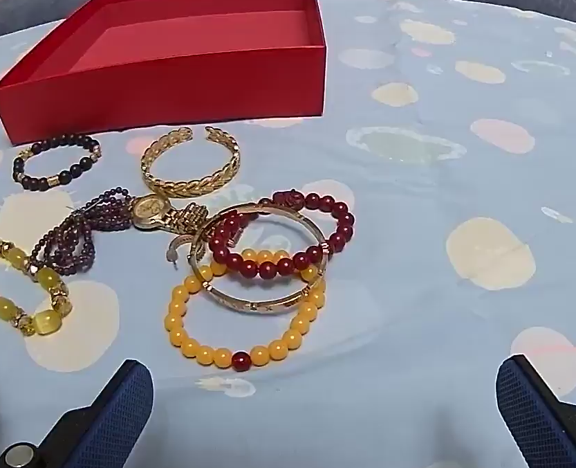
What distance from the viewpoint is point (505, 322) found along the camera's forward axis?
0.542 feet

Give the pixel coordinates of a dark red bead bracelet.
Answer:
(284, 237)

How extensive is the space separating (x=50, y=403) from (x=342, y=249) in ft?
0.481

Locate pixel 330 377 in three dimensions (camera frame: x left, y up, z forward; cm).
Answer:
(-1.6, -5.4, 15.4)

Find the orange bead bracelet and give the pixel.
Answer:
[243, 323]

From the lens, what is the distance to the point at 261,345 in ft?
0.540

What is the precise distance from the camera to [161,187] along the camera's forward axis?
22.7 centimetres

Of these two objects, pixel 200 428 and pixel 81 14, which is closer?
pixel 200 428

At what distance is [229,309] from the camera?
6.97 inches

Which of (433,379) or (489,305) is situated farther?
(489,305)

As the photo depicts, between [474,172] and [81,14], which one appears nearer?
[474,172]

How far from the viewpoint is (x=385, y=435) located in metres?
0.137

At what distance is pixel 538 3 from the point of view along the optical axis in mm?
843

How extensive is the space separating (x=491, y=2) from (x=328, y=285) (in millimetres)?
1005

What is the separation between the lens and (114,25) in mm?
432

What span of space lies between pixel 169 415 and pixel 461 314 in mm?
125

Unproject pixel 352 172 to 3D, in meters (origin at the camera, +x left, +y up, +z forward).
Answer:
(-0.036, 0.034, 0.235)

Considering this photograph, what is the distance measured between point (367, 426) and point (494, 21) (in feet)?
1.672

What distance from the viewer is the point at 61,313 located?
17.5 centimetres
